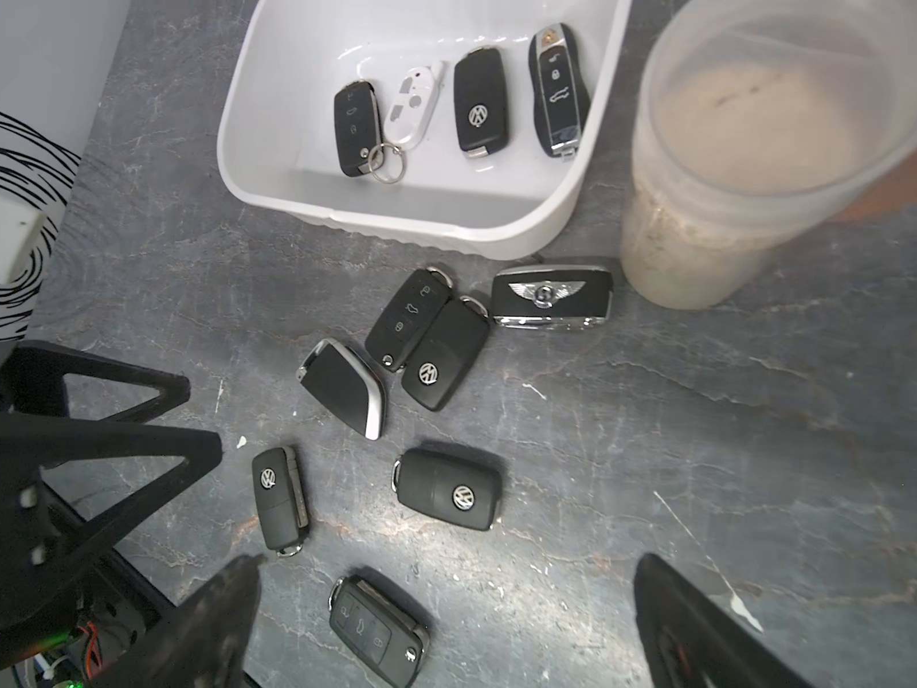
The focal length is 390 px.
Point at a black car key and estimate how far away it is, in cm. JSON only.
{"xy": [373, 626], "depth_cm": 23.0}
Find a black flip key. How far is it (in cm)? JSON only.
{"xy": [480, 98], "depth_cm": 24.7}
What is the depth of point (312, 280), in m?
0.302
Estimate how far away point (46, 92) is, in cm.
46.9
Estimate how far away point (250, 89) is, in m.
0.275
